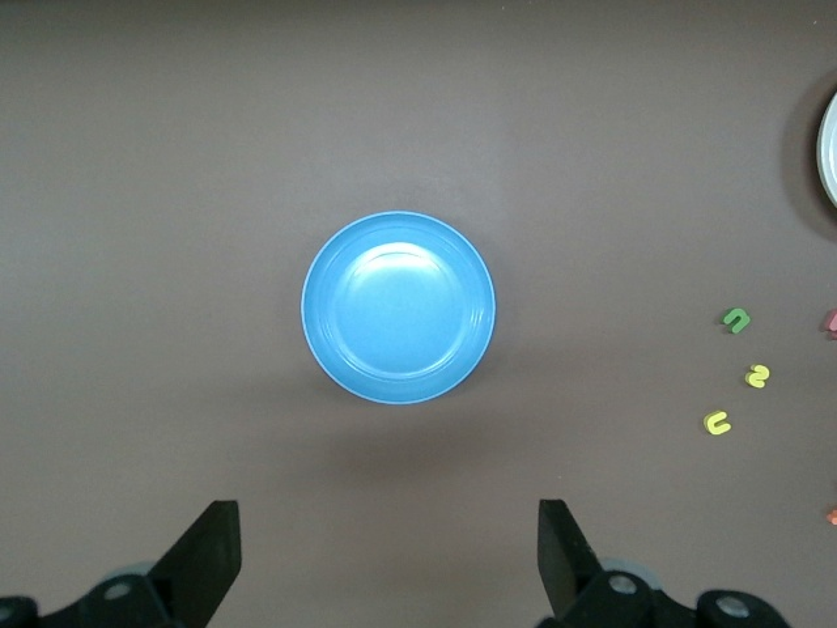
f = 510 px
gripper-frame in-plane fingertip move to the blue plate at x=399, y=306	left 0.6 inches, then up 1.7 inches
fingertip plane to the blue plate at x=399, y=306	14.8 inches
